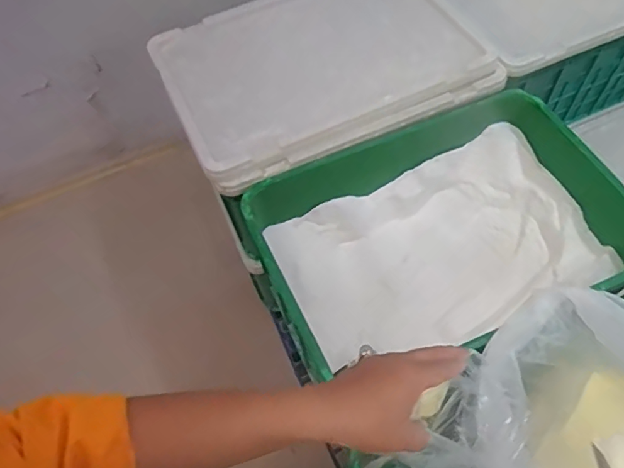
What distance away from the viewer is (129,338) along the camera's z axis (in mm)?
2141

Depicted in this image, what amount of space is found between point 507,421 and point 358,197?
0.567 meters

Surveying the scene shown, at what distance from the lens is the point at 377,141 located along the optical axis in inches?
36.51

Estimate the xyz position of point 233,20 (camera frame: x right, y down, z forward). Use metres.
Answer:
(-0.173, -0.470, 1.093)

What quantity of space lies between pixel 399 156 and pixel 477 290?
0.312m

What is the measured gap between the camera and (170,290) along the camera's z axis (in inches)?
89.14

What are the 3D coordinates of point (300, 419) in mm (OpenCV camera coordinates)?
(-9, 153, 407)

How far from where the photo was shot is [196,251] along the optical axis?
7.130 feet

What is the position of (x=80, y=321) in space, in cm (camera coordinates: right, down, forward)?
(-95.9, 36.1, 207.8)

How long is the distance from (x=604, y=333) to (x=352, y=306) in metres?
0.533

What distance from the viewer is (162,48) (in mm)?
1090

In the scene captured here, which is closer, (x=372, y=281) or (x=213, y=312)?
(x=372, y=281)

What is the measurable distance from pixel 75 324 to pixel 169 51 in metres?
1.422

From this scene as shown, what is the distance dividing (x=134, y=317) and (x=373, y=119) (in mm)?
1664

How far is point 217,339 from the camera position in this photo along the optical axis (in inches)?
88.41

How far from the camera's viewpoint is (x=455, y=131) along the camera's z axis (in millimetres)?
975

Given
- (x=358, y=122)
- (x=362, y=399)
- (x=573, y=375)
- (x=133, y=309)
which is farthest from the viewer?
(x=133, y=309)

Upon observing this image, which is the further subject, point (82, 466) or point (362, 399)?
point (362, 399)

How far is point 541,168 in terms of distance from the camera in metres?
0.974

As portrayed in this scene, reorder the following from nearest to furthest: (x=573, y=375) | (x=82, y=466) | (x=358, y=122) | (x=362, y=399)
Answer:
(x=82, y=466) < (x=362, y=399) < (x=573, y=375) < (x=358, y=122)

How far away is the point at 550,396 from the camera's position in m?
0.675

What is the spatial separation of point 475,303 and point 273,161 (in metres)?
0.487

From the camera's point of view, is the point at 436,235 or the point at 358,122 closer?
the point at 358,122
